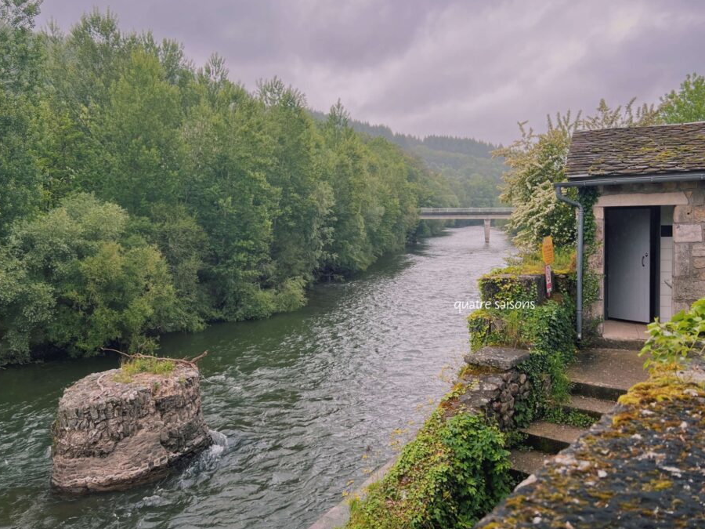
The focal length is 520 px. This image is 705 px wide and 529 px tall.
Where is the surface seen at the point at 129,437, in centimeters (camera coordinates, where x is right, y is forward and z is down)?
(-447, 1044, 347)

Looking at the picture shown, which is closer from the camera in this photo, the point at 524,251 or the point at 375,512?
the point at 375,512

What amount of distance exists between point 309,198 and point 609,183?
24889 mm

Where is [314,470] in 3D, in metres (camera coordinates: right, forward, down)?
(-0.80, 10.92, 4.28)

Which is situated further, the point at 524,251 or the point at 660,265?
the point at 524,251

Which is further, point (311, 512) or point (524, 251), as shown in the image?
point (524, 251)

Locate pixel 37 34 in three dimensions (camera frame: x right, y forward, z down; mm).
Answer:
(-14447, 23545, -10543)

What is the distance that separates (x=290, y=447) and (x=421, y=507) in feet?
23.9

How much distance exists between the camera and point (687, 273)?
9628 mm

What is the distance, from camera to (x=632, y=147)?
10.9 m

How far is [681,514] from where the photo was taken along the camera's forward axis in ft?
7.01

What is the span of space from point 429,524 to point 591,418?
319cm

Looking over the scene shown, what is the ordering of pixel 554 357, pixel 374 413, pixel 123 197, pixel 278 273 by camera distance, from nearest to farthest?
1. pixel 554 357
2. pixel 374 413
3. pixel 123 197
4. pixel 278 273

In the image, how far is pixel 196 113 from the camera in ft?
92.7

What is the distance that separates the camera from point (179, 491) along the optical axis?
1018 centimetres

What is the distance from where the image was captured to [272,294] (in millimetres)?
28034

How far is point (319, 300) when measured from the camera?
3036 centimetres

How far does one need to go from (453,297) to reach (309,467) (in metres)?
19.4

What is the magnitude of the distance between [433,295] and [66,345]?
1859 cm

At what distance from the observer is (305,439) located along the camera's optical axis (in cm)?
1239

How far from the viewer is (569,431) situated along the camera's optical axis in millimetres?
6990

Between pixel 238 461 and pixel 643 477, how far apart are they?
10.3 metres

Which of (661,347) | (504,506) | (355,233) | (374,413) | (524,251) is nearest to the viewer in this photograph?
(504,506)
